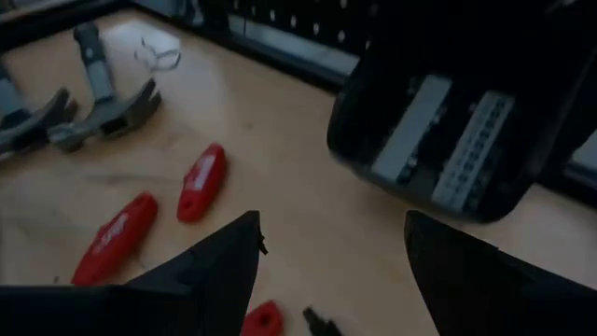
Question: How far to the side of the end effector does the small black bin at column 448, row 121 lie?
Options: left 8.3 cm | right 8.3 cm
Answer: right 8.3 cm

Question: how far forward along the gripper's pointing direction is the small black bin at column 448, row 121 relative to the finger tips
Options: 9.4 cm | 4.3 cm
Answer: 9.4 cm

